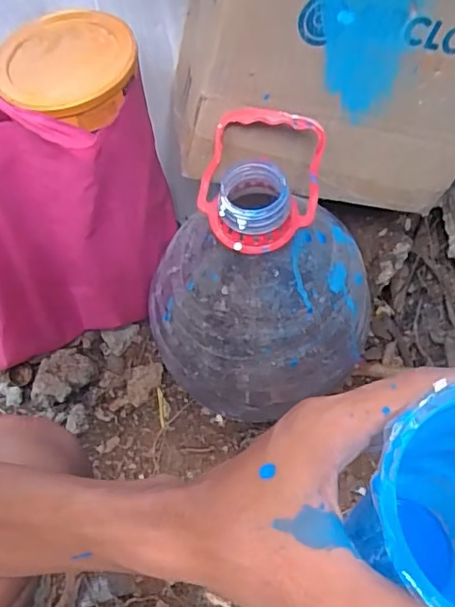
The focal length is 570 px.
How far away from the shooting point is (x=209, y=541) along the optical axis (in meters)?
0.211

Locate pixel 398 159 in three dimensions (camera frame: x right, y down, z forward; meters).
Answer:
(0.162, -0.135, 0.577)

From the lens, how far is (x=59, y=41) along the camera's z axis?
53.8cm

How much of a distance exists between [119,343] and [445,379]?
56.8 centimetres

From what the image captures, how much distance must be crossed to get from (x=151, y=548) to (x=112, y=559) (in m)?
0.023

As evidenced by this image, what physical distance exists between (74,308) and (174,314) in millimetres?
192

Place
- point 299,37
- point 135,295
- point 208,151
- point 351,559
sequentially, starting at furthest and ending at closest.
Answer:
point 135,295 > point 208,151 > point 299,37 > point 351,559

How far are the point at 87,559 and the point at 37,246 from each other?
433 millimetres

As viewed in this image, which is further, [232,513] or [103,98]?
[103,98]

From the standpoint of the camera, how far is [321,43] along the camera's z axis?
49.5cm

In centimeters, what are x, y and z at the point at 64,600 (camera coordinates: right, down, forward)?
(-17.9, 32.6, 58.5)

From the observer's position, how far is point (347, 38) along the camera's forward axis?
49.6 cm

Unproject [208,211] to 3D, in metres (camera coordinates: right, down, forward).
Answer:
(-0.018, -0.078, 0.510)

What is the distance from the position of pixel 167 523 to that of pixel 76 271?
468 mm

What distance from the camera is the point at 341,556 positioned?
0.654 ft

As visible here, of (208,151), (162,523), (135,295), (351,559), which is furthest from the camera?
(135,295)

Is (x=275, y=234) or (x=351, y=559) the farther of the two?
(x=275, y=234)

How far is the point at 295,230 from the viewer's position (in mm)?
506

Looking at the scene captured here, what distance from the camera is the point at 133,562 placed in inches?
8.86

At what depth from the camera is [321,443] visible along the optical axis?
0.699ft

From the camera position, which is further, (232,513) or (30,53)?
(30,53)

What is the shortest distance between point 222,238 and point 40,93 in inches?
7.88

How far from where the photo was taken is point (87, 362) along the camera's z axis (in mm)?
726
